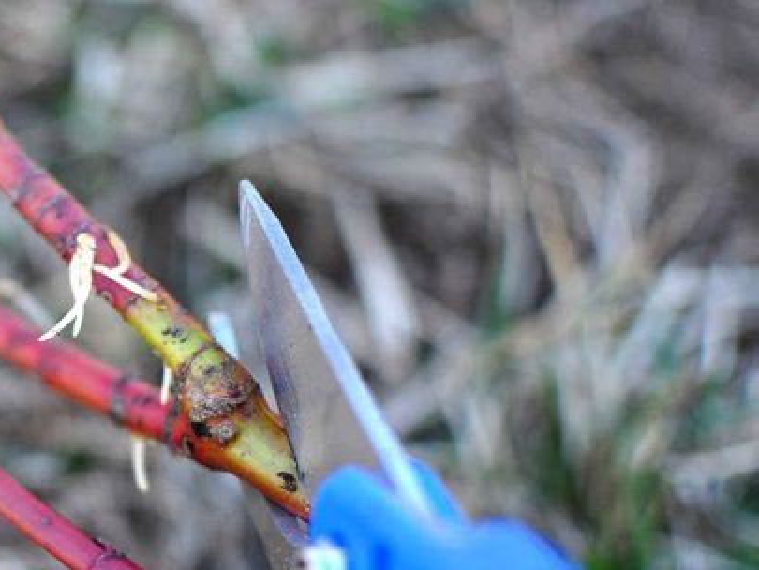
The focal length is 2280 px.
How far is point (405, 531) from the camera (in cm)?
27.4
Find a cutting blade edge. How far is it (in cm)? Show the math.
Pixel: (313, 364)
Edge pixels: (238, 188), (422, 514)
Size in pixels = sqrt((422 - 238)^2 + (514 - 188)^2) = 374 px
True size ≈ 5.0 cm
Depth = focal length * true size / size in pixels = 2280 * 5.0 / 374 = 30.5 cm
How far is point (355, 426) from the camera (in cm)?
29.2
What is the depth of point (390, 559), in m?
0.278
